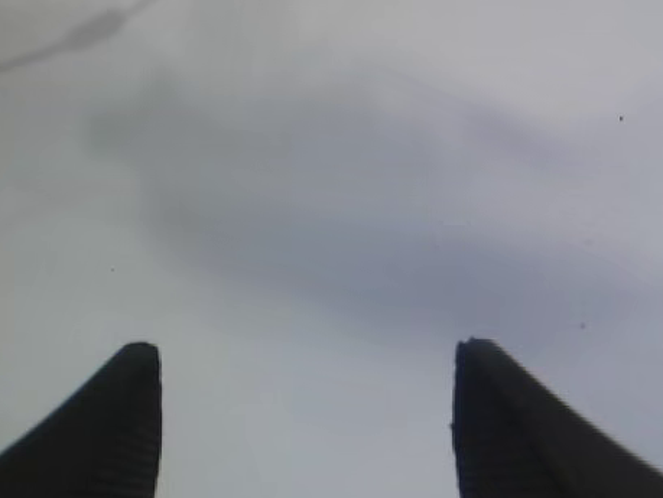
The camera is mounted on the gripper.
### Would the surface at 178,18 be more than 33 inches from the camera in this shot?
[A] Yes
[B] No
[B]

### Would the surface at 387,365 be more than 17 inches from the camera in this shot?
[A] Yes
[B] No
[B]

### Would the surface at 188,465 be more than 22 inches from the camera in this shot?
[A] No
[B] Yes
[A]

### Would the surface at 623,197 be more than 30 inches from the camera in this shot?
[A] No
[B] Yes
[A]

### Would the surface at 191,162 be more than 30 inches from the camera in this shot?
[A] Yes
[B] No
[B]

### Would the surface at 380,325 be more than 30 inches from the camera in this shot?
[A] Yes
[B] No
[B]

